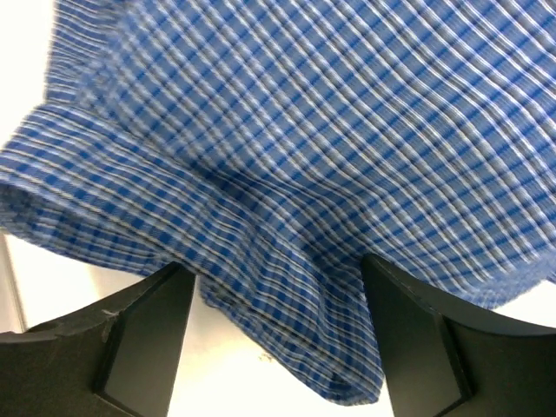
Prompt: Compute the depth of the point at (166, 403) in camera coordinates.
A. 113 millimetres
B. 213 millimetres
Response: A

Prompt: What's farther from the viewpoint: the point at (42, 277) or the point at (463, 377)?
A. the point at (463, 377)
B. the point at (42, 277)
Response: B

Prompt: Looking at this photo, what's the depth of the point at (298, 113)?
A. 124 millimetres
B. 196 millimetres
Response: A

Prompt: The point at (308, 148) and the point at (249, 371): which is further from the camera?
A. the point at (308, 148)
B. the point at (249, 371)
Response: B

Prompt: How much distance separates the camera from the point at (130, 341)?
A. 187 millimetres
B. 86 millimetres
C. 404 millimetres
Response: B

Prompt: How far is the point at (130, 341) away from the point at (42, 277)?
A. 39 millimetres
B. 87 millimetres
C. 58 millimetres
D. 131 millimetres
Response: D

